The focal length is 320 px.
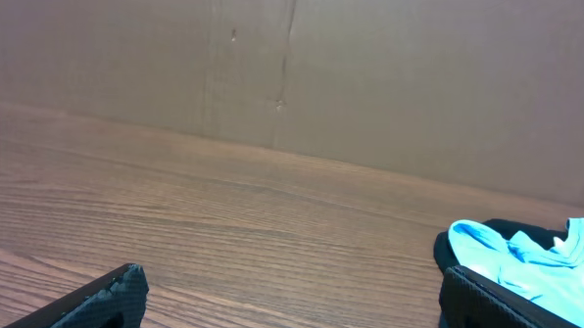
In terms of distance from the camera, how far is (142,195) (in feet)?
1.445

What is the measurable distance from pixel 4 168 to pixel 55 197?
4.62 inches

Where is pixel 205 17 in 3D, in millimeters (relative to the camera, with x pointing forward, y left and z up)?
(567, 155, 263)

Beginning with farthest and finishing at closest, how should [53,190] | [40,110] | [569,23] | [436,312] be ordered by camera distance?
[40,110] > [569,23] > [53,190] > [436,312]

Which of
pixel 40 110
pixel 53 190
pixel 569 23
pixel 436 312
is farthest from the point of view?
pixel 40 110

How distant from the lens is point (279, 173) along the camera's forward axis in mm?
554

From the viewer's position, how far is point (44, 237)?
0.343 meters

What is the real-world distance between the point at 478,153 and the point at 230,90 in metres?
0.488

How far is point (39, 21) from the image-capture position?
1.988ft

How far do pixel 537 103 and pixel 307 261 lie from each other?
0.505 meters

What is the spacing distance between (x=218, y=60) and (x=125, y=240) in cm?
37.1

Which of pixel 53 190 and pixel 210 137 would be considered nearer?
pixel 53 190

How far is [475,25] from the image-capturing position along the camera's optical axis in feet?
1.706

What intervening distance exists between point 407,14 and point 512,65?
0.202 meters

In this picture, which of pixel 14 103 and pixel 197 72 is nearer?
pixel 197 72

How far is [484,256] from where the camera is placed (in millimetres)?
391

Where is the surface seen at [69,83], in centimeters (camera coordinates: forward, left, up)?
(65.1, 46.0, 16.6)

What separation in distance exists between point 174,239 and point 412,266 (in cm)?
28.4

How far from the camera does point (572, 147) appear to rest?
1.877ft

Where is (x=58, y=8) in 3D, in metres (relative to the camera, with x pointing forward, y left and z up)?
(0.591, 0.437, 0.291)

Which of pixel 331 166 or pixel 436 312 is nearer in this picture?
pixel 436 312

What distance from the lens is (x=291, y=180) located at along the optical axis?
0.537 m

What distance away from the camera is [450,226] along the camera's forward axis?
47.3cm
